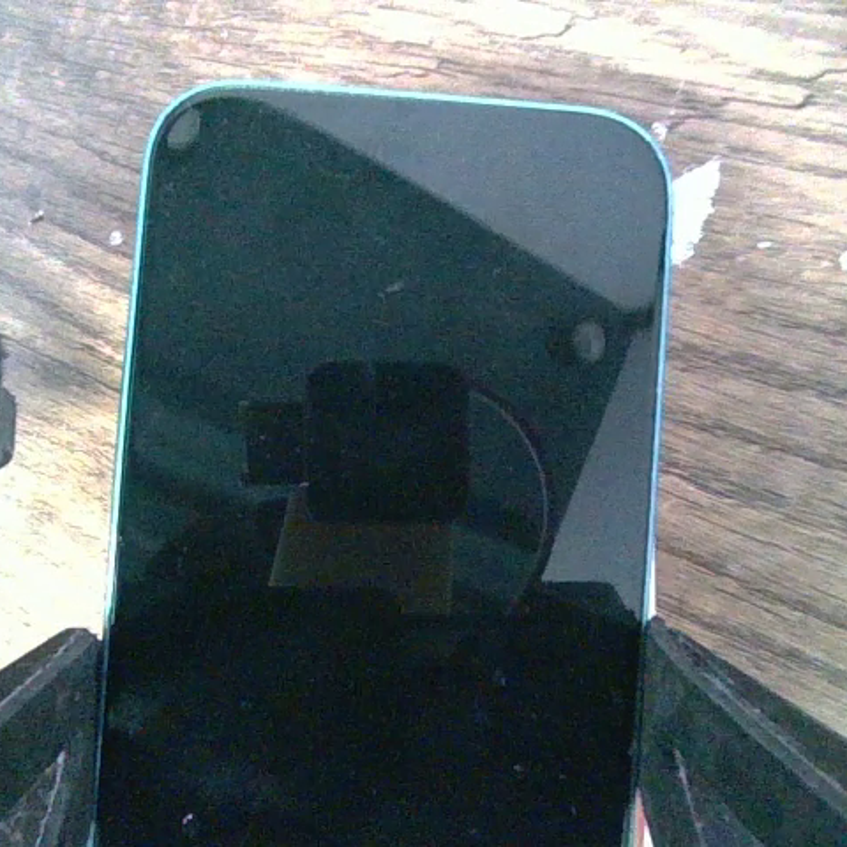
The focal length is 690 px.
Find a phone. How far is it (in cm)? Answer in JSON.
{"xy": [380, 600], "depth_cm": 9.2}
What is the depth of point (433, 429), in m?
0.093
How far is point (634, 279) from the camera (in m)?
0.092
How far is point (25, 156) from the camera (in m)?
0.175
